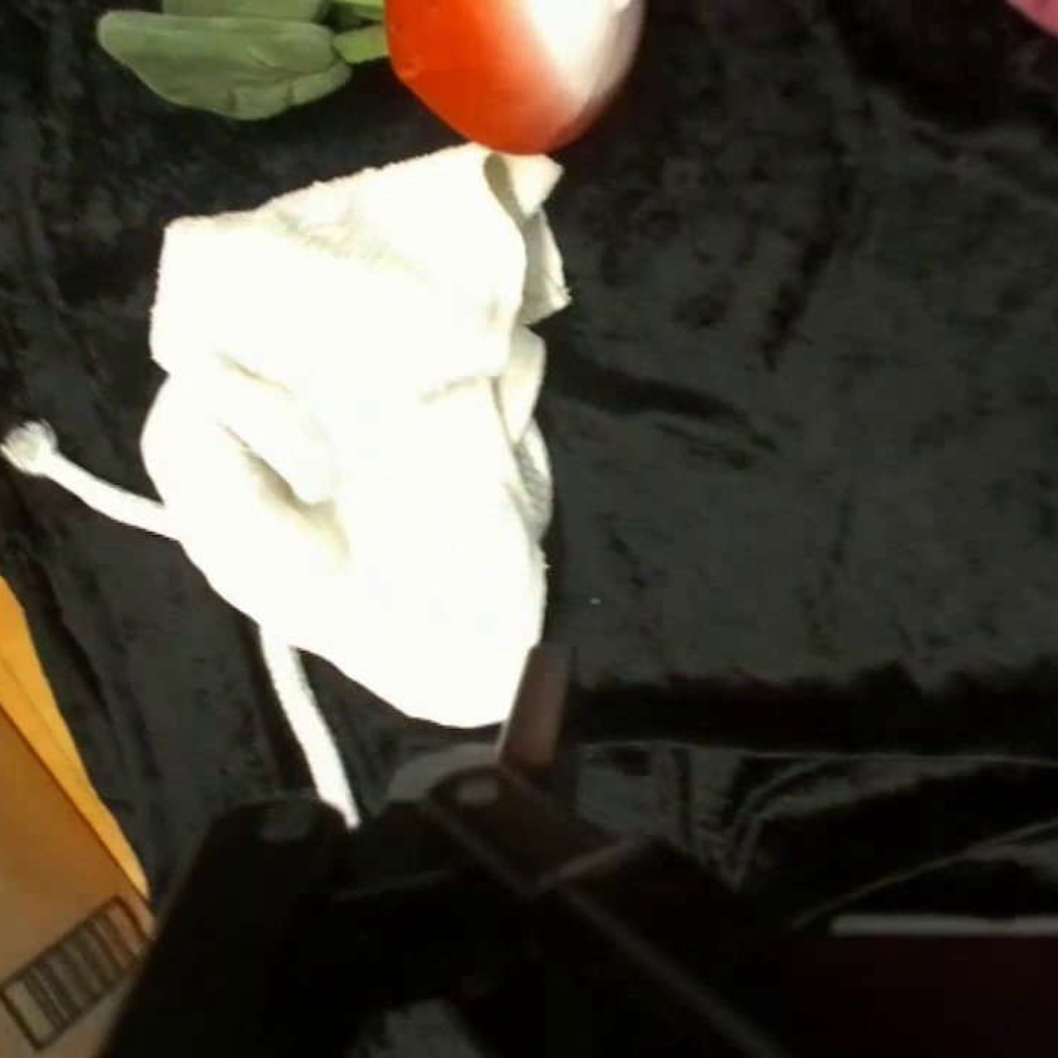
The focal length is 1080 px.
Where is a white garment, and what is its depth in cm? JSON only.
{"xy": [354, 426], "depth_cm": 39.5}
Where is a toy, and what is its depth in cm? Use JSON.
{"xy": [509, 66], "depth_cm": 31.2}
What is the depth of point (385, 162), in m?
0.401
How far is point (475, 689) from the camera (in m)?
0.432
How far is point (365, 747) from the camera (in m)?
0.495
